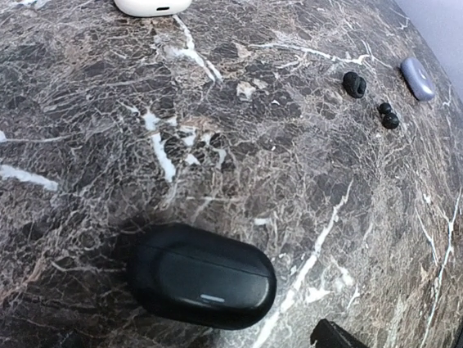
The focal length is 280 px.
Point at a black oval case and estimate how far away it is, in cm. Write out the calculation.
Location: (193, 276)
Opposite edges: (188, 322), (215, 234)
Apparent size = √((215 − 188)² + (322 − 234)²) = 92 px
Real size ≈ 3.7 cm
Distance from the camera = focal length × real size ÷ apparent size = 280 × 3.7 ÷ 92 = 11.3 cm
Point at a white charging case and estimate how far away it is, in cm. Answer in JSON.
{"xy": [153, 11], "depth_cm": 14.9}
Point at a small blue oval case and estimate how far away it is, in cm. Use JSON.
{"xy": [418, 79], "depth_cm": 25.3}
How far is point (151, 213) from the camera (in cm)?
12.8
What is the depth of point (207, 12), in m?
0.178
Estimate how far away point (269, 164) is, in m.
0.157
